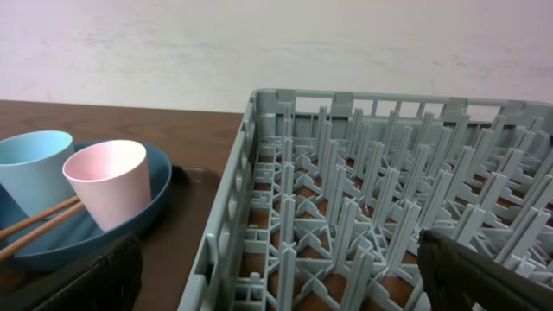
teleop here, will the pink cup fit between the pads at 3 centimetres open?
(A) No
(B) Yes
Answer:
A
How much distance separates the camera from the pink cup?
(A) 31.0 centimetres
(B) 67.1 centimetres
(C) 14.3 centimetres
Answer:
A
